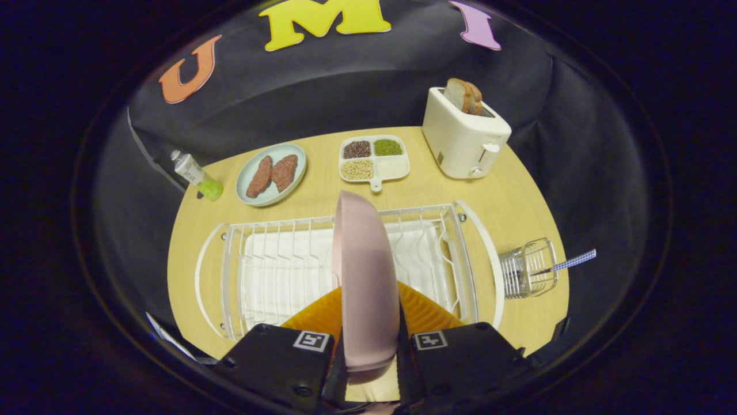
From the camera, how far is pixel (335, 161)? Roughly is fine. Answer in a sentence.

In this image, the depth of pixel (335, 161) is roughly 45 cm.

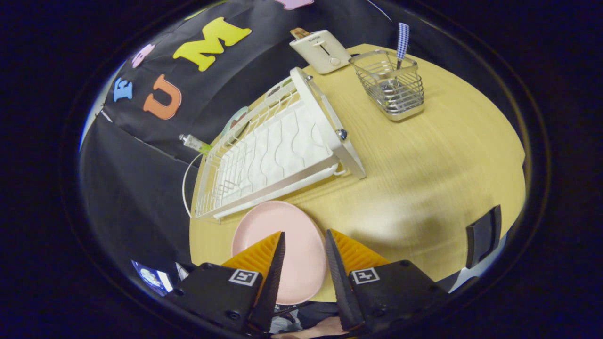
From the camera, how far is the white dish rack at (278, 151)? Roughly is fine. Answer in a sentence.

In this image, the depth of the white dish rack at (278, 151) is roughly 32 cm.

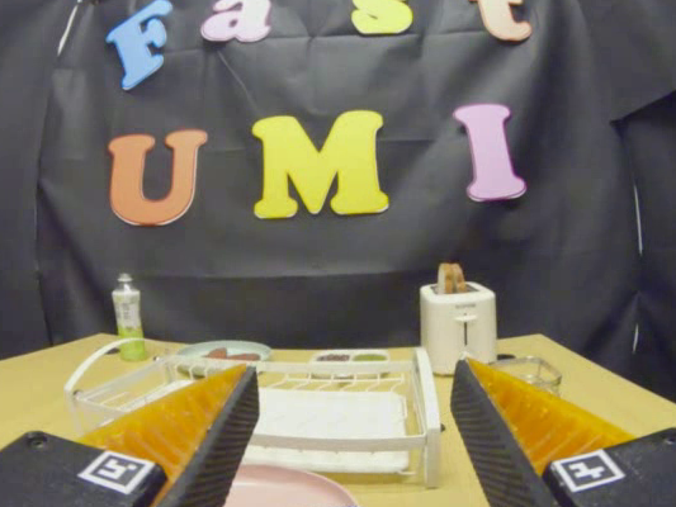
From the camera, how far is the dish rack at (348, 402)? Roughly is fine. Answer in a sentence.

In this image, the depth of the dish rack at (348, 402) is roughly 53 cm.

